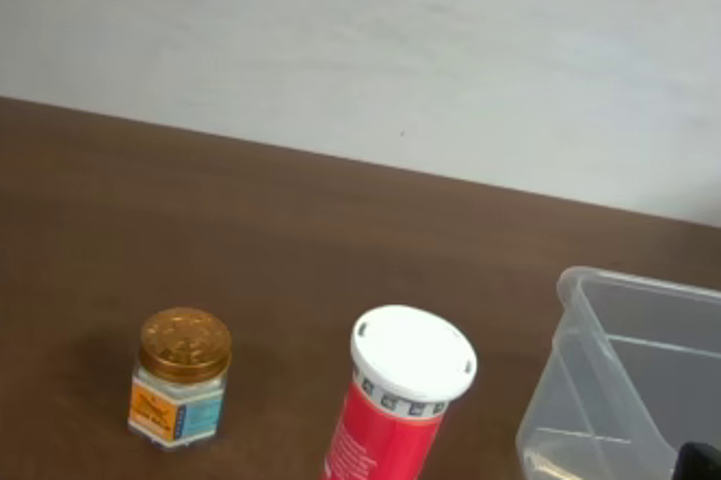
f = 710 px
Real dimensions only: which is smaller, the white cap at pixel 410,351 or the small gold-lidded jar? the white cap
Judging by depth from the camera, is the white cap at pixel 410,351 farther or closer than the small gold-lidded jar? closer
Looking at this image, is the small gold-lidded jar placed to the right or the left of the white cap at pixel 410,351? left
